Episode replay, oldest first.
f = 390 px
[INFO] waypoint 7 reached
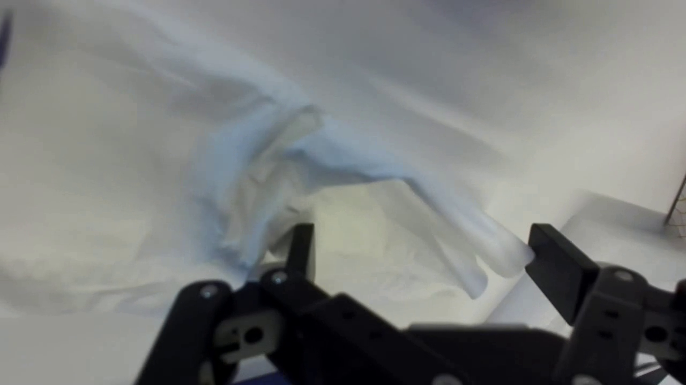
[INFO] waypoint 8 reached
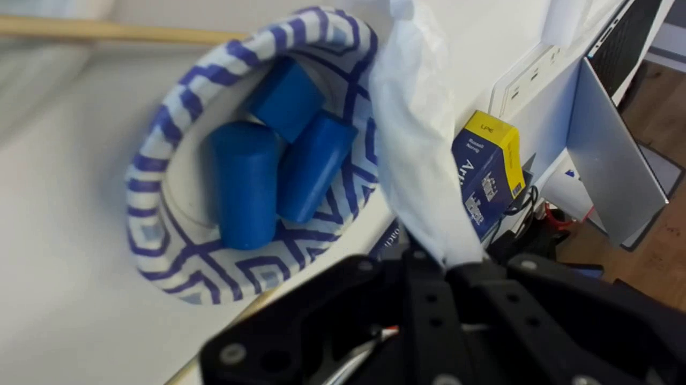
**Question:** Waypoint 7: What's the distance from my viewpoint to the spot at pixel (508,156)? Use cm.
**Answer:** About 18.0 centimeters

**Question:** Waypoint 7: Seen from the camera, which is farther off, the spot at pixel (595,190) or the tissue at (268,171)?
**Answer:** The spot at pixel (595,190)

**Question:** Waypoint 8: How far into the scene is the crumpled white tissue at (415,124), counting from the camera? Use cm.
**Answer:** About 13.7 centimeters

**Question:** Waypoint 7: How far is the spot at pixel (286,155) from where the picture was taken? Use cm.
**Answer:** About 14.1 centimeters

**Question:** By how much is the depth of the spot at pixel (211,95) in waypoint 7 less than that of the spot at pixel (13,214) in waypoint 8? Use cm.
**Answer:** 2.5 centimeters

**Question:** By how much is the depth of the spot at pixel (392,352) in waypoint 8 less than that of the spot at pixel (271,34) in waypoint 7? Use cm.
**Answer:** 2.9 centimeters

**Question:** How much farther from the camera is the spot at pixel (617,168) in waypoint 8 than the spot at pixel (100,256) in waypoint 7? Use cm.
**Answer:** 43.5 centimeters

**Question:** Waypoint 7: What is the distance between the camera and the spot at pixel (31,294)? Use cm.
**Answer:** About 14.1 centimeters

